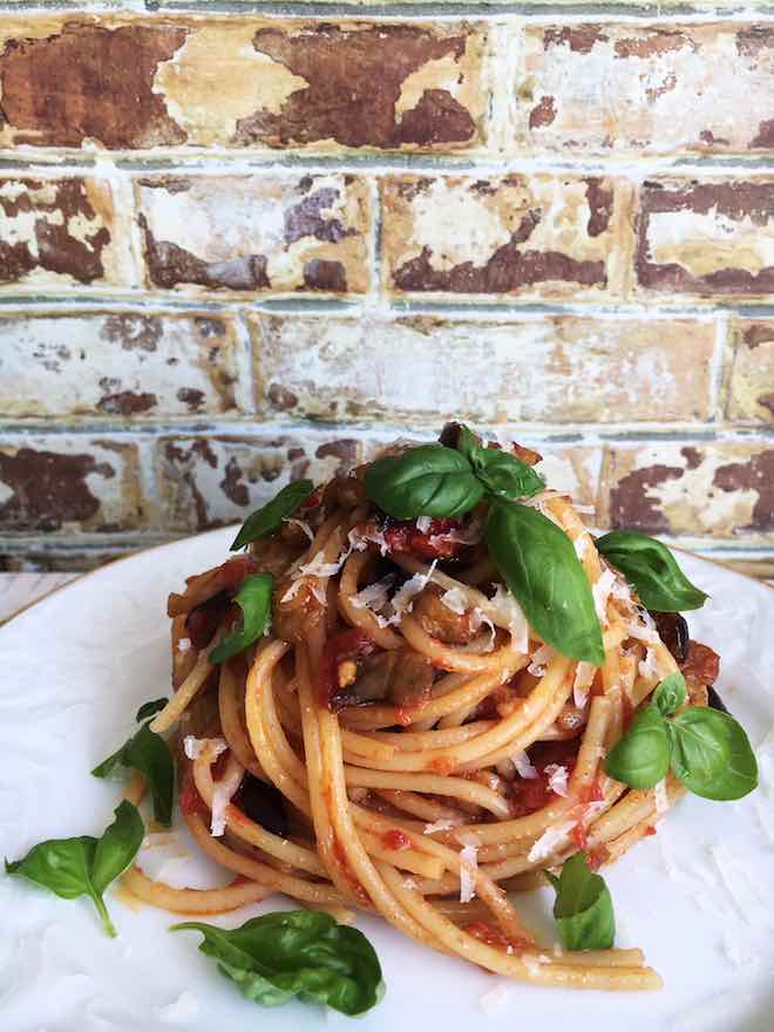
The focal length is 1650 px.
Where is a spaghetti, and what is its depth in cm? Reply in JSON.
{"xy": [408, 734], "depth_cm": 40.0}
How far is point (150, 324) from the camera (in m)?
0.53
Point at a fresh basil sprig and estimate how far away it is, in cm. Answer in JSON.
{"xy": [297, 959], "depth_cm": 35.5}
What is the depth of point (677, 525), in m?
0.57
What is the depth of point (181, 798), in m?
0.41
